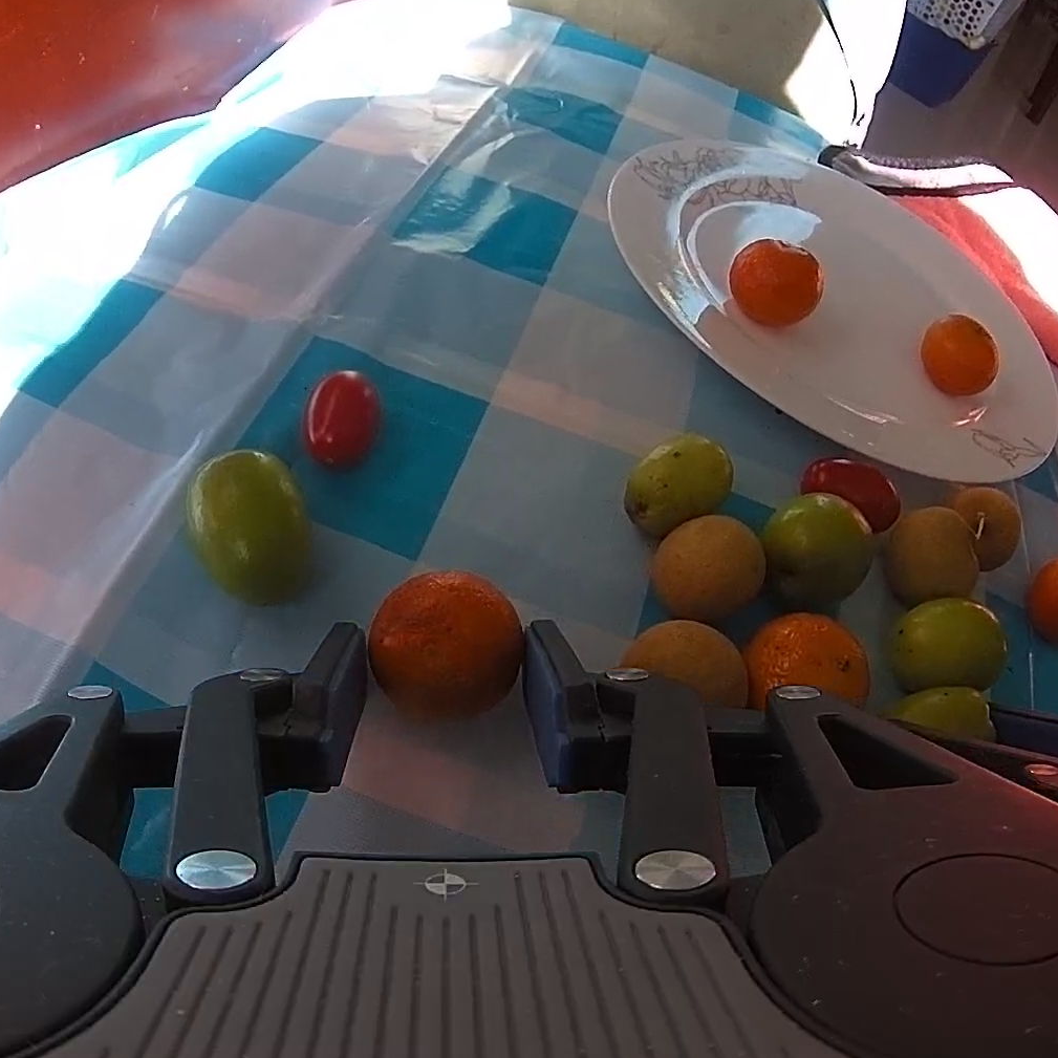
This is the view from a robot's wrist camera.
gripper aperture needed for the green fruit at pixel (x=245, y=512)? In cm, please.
About 2.7 centimeters

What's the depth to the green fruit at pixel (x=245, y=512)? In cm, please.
About 16.5 centimeters

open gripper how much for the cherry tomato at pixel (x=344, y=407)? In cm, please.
About 1.9 centimeters

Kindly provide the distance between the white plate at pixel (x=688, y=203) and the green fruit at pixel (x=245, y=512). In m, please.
About 0.224 meters

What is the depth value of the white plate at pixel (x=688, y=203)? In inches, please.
About 11.7 inches

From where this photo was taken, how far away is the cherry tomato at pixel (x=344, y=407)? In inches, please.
About 7.7 inches

